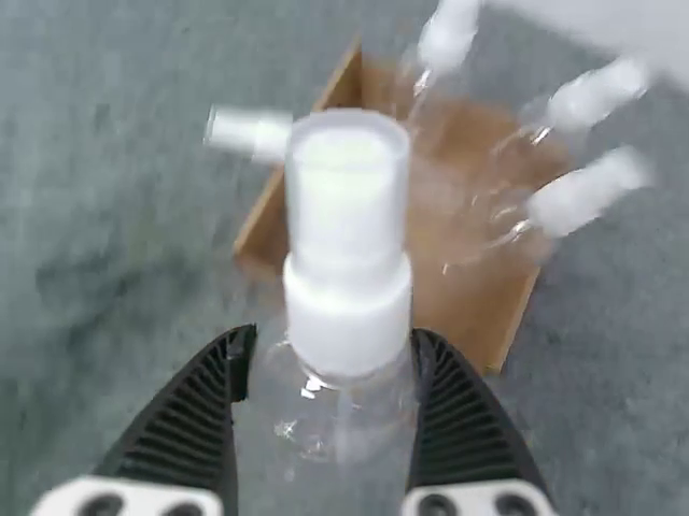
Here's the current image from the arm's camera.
depth of point (x=284, y=99) relative to point (x=187, y=417), how much more
31.3 centimetres

What is the depth value of point (x=320, y=38)?
43.5 centimetres

What's the range from the camera to point (x=110, y=419)?
30.7 centimetres

What distance is point (x=113, y=221) from the camera at?
34.8 centimetres

How much distance separates the camera from point (x=368, y=402)?
12.2 centimetres

distance point (x=187, y=417) and point (x=320, y=38)
41.0 centimetres

